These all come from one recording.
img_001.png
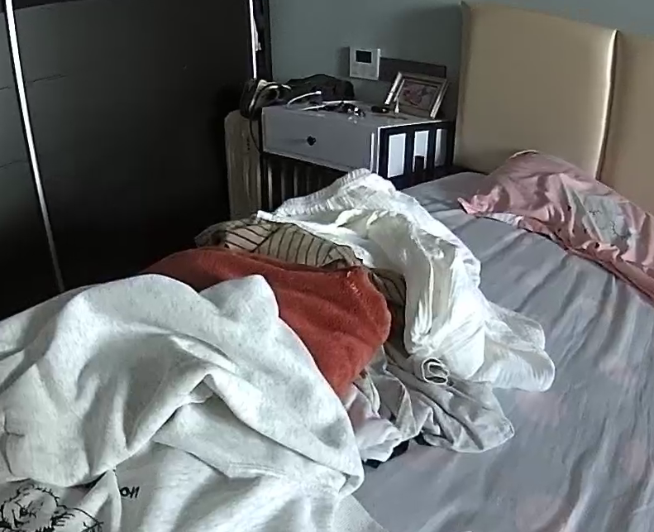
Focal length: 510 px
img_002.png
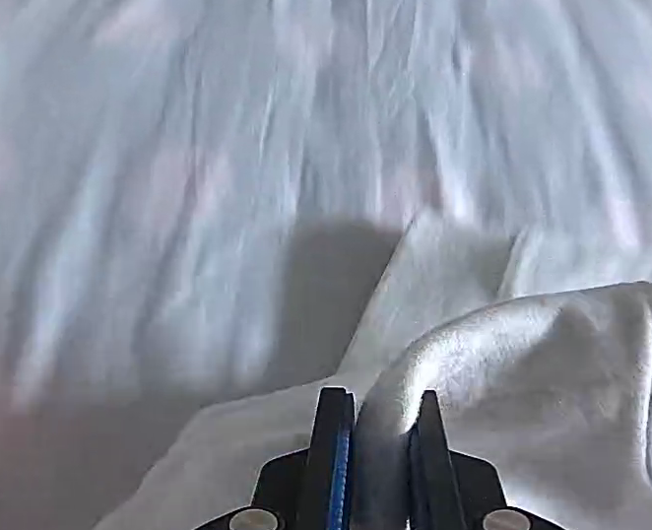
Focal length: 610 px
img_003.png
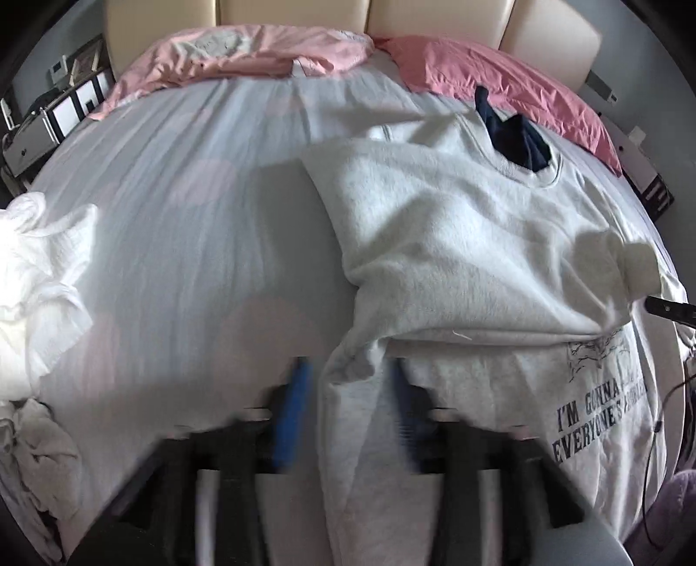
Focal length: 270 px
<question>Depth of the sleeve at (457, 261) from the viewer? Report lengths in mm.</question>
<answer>around 149 millimeters</answer>
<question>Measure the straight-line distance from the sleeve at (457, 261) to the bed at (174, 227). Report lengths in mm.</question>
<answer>around 214 millimeters</answer>
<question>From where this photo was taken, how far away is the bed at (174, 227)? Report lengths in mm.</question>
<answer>around 181 millimeters</answer>
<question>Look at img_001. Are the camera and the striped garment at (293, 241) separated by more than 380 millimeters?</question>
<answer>yes</answer>
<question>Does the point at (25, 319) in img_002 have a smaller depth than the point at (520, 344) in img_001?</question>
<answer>yes</answer>
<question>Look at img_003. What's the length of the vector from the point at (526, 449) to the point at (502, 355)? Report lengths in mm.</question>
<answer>around 113 millimeters</answer>
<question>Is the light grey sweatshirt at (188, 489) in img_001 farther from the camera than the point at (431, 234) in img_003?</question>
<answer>yes</answer>
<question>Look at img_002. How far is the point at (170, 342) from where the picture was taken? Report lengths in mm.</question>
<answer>around 290 millimeters</answer>
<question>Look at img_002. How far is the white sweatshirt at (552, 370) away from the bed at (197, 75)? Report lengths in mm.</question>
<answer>around 340 millimeters</answer>
